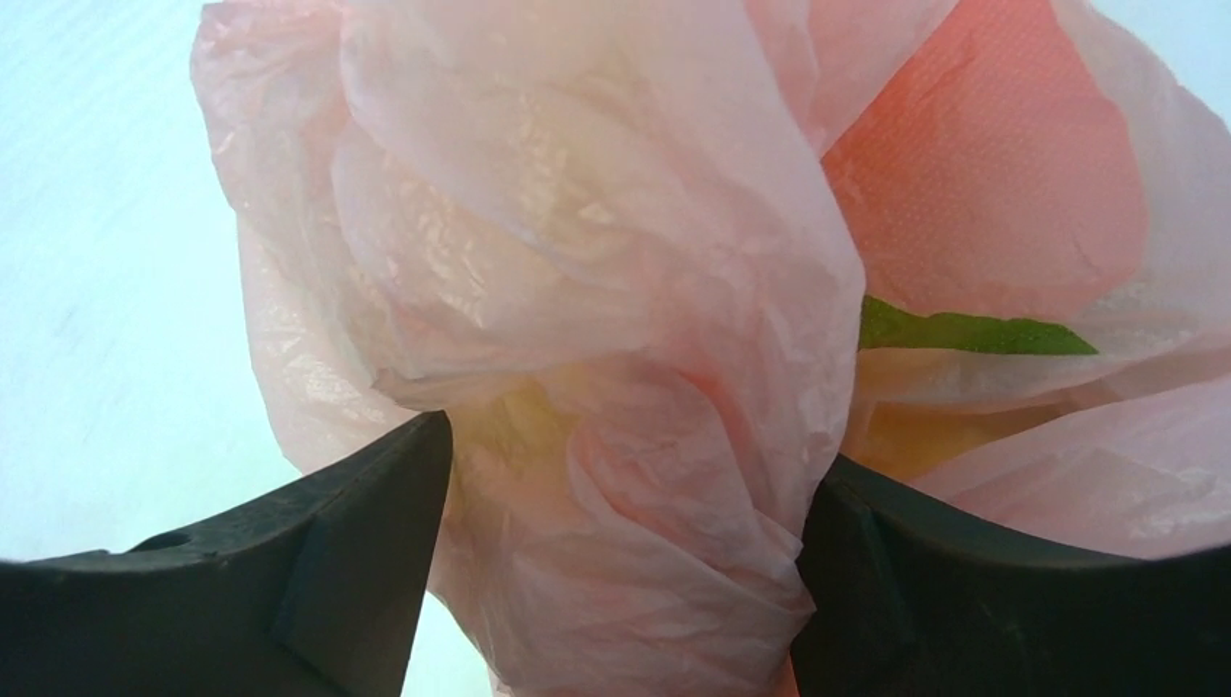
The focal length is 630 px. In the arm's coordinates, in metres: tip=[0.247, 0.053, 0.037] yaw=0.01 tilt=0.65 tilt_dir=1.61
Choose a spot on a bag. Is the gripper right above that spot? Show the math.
Bag: at (610, 291)
Where the gripper would land: (598, 424)
Gap right in the image ≈ 0.003 m
Gap up in the image ≈ 0.038 m
Image right, in the arm's axes = (cos(yaw), sin(yaw)) = (cos(0.01), sin(0.01)) = (1.000, 0.010)
Image up, in the arm's axes = (-sin(yaw), cos(yaw)) = (-0.010, 1.000)
Move = gap right × image right + gap up × image up = 0.003 × (1.000, 0.010) + 0.038 × (-0.010, 1.000) = (0.003, 0.038) m
New position = tip + move = (0.247, 0.053) + (0.003, 0.038) = (0.250, 0.091) m
Length of the move = √(0.003² + 0.038²) = 0.038 m
Lined up (within 0.02 m)? 0.038 ≥ 0.02, so no
